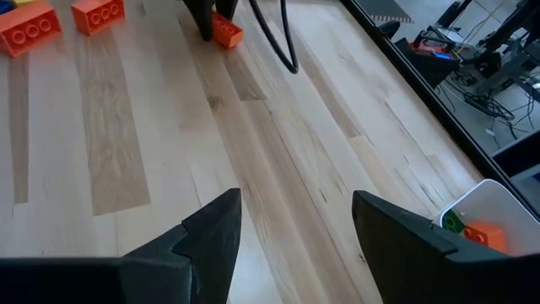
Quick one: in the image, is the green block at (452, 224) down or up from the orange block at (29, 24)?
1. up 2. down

2

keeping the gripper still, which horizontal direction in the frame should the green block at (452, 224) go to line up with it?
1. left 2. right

1

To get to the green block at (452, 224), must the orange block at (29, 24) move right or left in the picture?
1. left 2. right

2

